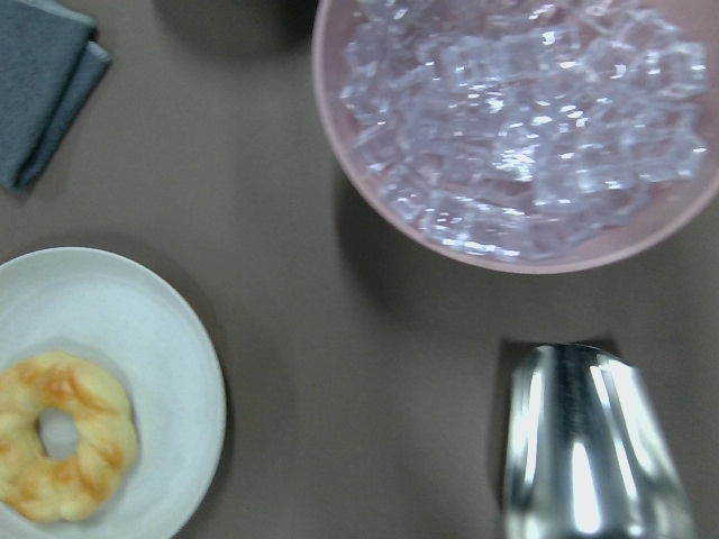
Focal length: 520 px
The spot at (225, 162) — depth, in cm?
Approx. 35 cm
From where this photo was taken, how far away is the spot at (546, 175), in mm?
Approx. 270 mm
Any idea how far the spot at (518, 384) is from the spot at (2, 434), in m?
Approx. 0.32 m
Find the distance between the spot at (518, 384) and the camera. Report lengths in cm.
Approx. 31 cm
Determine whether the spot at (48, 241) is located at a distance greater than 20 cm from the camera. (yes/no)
Yes
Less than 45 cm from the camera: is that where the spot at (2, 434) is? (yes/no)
Yes
